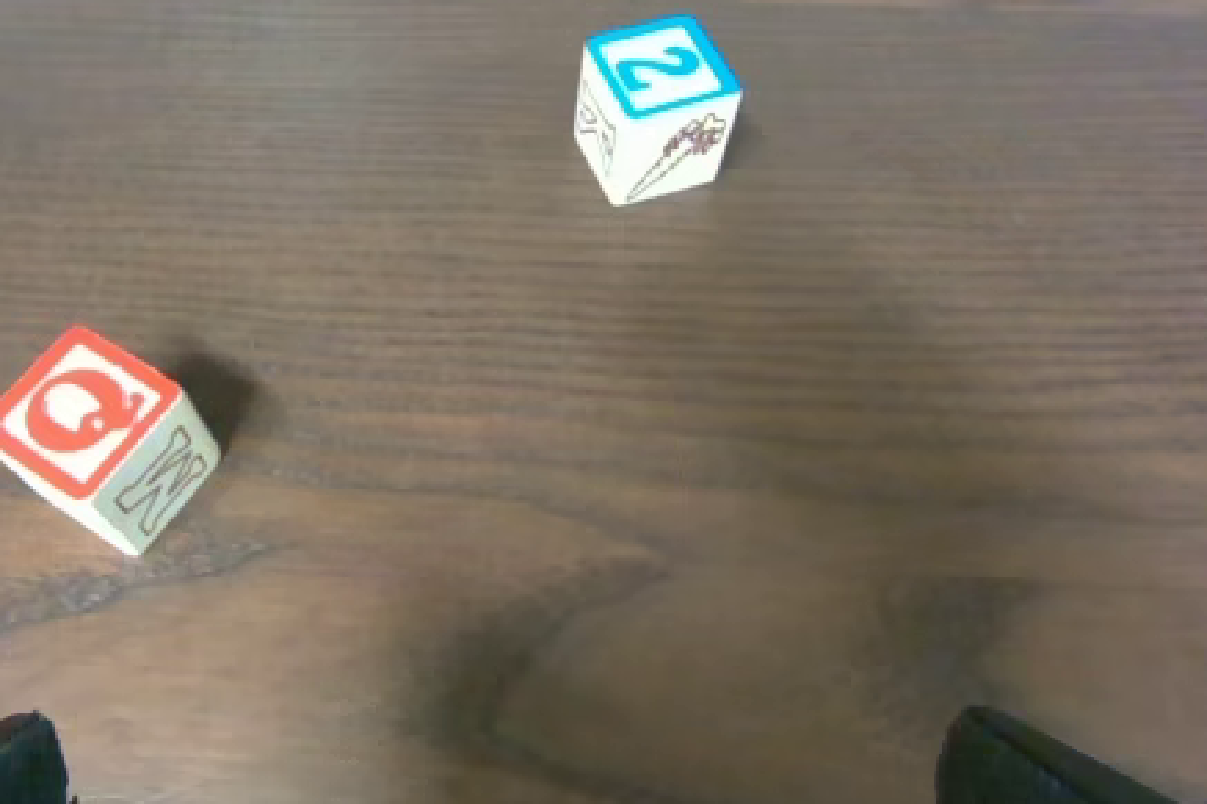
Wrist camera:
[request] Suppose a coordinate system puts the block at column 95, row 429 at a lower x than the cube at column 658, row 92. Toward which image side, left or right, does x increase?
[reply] right
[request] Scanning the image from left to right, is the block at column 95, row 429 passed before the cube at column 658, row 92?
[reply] yes
